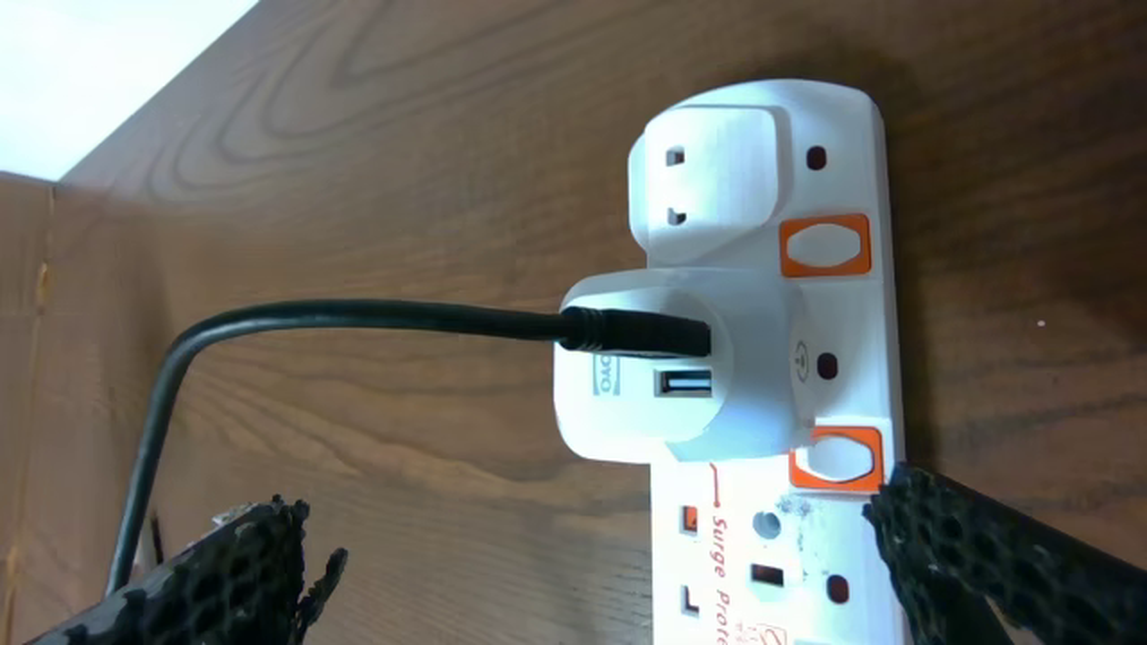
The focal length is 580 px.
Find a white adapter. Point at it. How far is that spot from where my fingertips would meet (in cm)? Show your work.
Where the fingertips would meet: at (567, 533), depth ≈ 9.5 cm
White adapter: at (758, 423), depth ≈ 12.7 cm
Forward = object depth − fingertip depth = 12.7 − 9.5 = 3.2 cm
Right of the fingertips ≈ 4.2 cm
Down from the fingertips ≈ -1.2 cm
Straight-line distance = √(forward² + right² + down²) = √(3.2² + 4.2² + (-1.2)²) = 5.4 cm
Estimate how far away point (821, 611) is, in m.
0.142
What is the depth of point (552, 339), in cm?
10.5
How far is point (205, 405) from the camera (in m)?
0.467
